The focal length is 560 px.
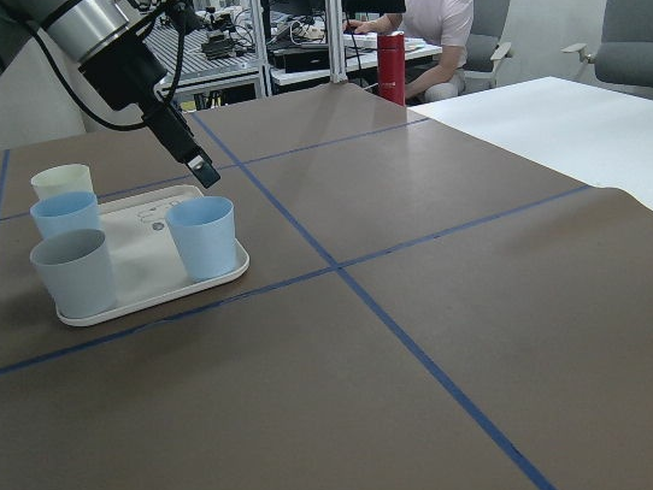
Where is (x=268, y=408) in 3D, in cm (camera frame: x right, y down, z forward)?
(-5.0, 13.9, 47.3)

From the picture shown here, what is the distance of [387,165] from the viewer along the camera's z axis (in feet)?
3.02

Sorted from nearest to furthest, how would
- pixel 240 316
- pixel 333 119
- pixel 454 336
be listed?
1. pixel 454 336
2. pixel 240 316
3. pixel 333 119

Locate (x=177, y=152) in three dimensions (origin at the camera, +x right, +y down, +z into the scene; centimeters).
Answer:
(-15.9, -9.9, 59.5)

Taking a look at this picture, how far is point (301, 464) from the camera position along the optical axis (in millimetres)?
421

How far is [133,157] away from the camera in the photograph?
106.9cm

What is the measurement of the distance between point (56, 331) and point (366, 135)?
66.5 cm

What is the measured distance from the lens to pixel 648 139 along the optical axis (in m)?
1.20

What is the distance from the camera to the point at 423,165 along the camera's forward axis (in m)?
0.91

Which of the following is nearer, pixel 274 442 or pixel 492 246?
pixel 274 442

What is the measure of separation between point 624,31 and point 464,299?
2499 millimetres

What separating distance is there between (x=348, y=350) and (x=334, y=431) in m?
0.10

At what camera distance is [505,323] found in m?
0.55

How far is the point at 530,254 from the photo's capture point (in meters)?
0.65

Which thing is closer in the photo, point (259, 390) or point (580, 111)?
point (259, 390)

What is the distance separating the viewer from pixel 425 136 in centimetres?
102.5

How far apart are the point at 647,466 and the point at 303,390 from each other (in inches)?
10.48

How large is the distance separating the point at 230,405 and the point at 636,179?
890 millimetres

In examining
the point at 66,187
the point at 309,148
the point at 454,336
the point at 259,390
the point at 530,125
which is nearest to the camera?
the point at 259,390

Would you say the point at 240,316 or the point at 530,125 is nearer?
the point at 240,316

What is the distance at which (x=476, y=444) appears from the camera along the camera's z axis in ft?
1.39

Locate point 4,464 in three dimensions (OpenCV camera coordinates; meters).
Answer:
(-0.259, 0.176, 0.443)

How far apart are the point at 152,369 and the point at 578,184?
62.2 centimetres
